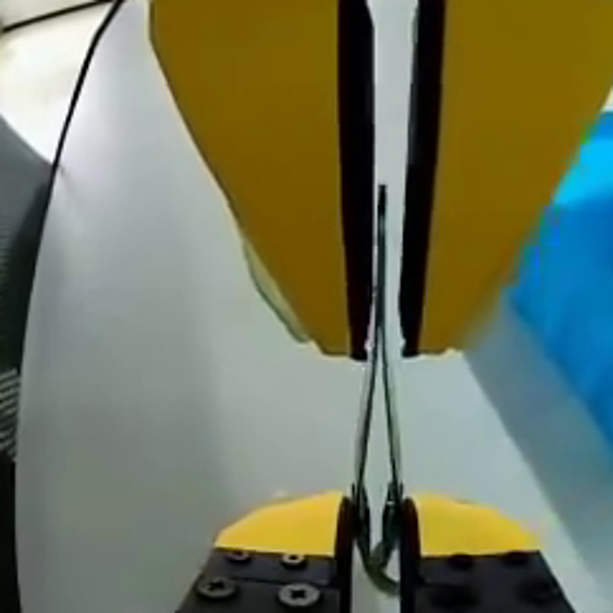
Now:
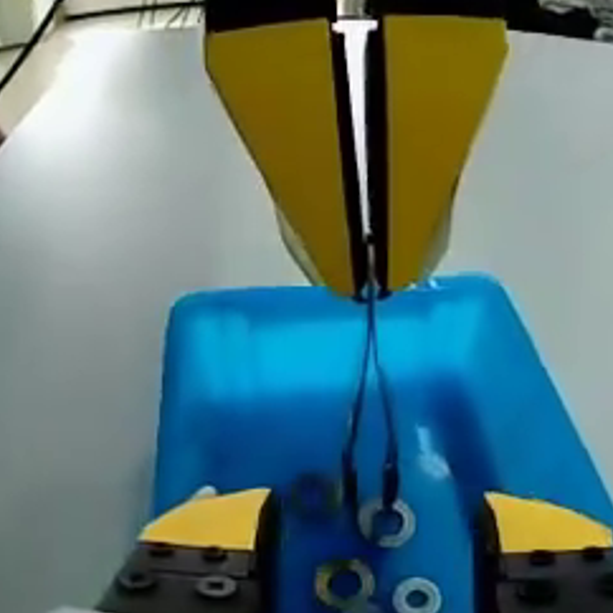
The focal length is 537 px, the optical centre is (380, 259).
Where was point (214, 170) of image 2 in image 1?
hidden
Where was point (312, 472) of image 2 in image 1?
hidden
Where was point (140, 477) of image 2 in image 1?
hidden
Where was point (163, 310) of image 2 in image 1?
hidden
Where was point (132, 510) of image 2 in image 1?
hidden
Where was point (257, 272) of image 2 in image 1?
hidden
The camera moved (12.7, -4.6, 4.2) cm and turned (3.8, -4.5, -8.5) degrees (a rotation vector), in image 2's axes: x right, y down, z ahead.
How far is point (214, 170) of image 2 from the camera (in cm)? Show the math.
Same point in image 1: hidden, so can't triangulate
Depth by eye ≈ 36.0 cm
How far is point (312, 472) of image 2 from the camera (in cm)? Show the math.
Same point in image 1: hidden, so can't triangulate
Depth by eye ≈ 18.4 cm
